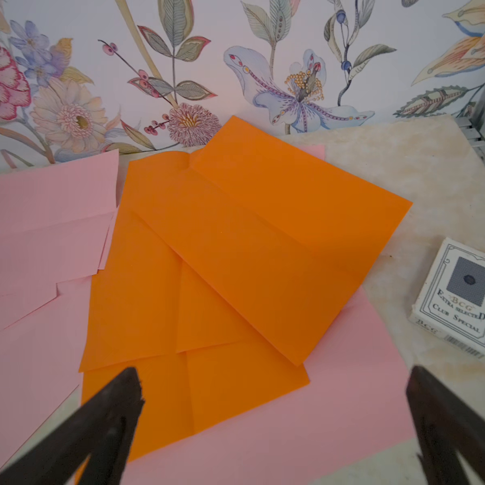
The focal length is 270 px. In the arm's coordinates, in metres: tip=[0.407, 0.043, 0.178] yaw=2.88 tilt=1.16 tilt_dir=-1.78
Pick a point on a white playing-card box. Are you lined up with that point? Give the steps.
White playing-card box: pixel (464, 294)
Spot straight below the gripper: (301, 435)
Offset right in the picture ≈ 0.158 m
Offset up in the picture ≈ 0.098 m
Picture right, in the arm's axes = (cos(yaw), sin(yaw)) = (cos(2.88), sin(2.88)) = (-0.966, 0.259)
Picture up, in the arm's axes = (-sin(yaw), cos(yaw)) = (-0.259, -0.966)
Move = offset right × picture right + offset up × picture up = 0.158 × (-0.966, 0.259) + 0.098 × (-0.259, -0.966) = (-0.178, -0.054) m
Target = tip + move = (0.407, 0.043) + (-0.178, -0.054) = (0.229, -0.011) m
Distance to move = √((-0.178)² + (-0.054)²) = 0.186 m
Lined up (within 0.02 m)? 0.186 ≥ 0.02, so no
